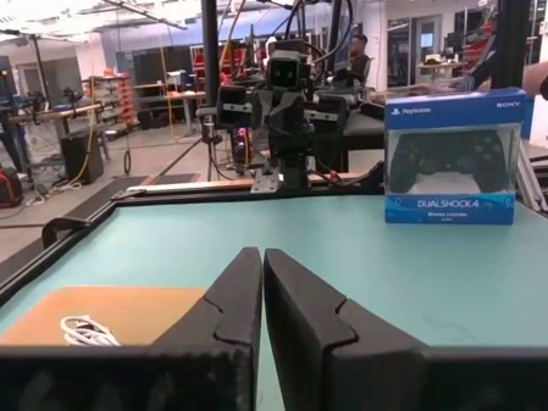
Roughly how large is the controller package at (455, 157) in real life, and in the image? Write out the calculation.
True span: about 20.5 cm
Endpoints: (455, 94), (455, 222)
Span in pixels = 222 - 94 = 128 px
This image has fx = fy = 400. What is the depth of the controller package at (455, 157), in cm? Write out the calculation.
Depth = focal length * true span / span in pixels = 400 * 20.5 / 128 = 64.1 cm
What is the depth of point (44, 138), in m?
5.348
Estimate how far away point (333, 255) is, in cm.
59.4
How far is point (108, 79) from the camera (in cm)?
564.2
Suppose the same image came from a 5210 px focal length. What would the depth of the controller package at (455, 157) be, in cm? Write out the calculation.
Depth = focal length * true span / span in pixels = 5210 * 20.5 / 128 = 834.4 cm
